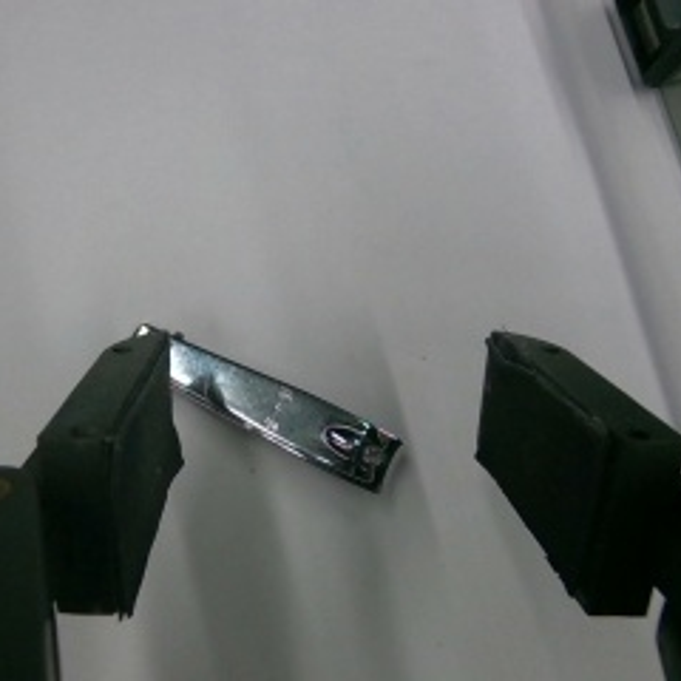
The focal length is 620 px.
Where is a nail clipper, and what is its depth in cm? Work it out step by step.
Pixel: (285, 412)
Edges: (264, 437), (289, 386)
Size in the image = sqrt((289 - 264)**2 + (437 - 386)**2) = 57 px
Real size ~ 1.1 cm
Depth = focal length * real size / size in the image = 620 * 1.1 / 57 = 12.0 cm
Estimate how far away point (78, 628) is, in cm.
11.7
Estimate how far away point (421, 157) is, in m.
0.138
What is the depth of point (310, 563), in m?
0.121
